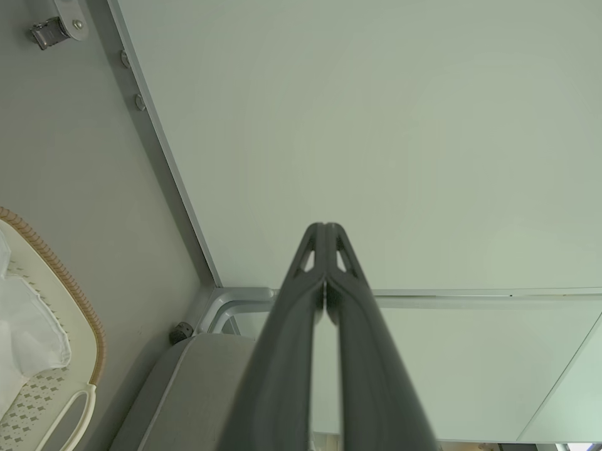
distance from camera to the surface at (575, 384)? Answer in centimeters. The depth is 100.7 cm.
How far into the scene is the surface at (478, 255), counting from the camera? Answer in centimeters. Somewhere near 75.3 cm.
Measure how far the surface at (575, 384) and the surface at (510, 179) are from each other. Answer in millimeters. Looks like 931 mm.
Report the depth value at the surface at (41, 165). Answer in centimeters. Roughly 50.1 cm from the viewpoint.
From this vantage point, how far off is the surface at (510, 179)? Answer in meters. The camera is 0.617 m from the surface at (510, 179).
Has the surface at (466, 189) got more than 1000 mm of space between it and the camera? no
